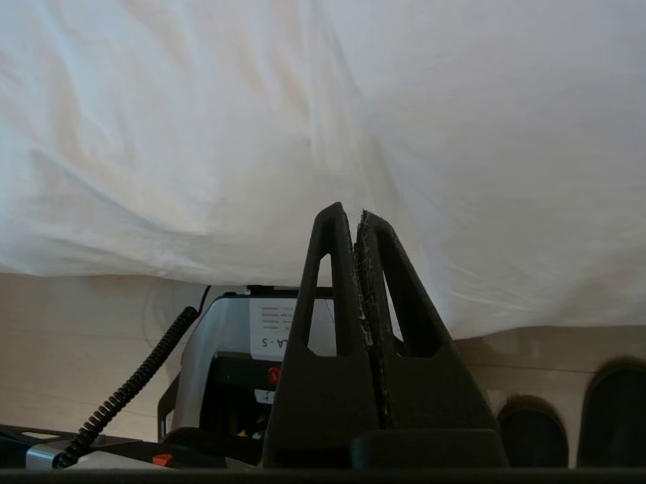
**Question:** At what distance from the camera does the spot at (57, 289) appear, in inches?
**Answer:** Approximately 50.2 in

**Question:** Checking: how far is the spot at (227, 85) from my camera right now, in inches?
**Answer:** Approximately 11.4 in

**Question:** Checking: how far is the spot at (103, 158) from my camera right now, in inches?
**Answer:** Approximately 14.5 in

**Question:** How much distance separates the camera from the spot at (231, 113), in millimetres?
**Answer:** Approximately 292 mm

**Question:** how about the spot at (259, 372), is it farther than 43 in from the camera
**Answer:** No

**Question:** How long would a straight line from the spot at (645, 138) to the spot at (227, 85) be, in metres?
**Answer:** Approximately 0.234 m

